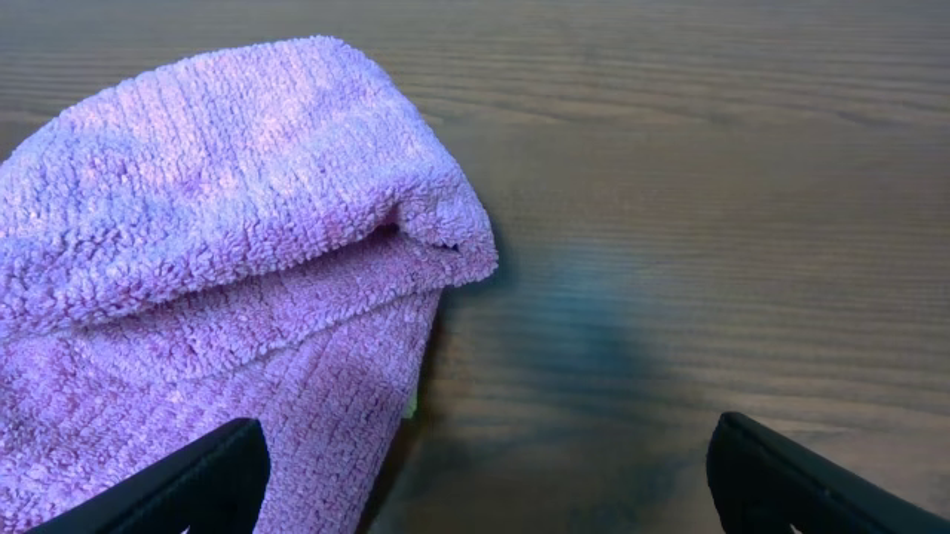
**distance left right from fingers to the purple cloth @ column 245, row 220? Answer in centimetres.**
Best guess: 7.2cm to the left.

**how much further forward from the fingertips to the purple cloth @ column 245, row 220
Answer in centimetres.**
The purple cloth @ column 245, row 220 is 6.9cm ahead.

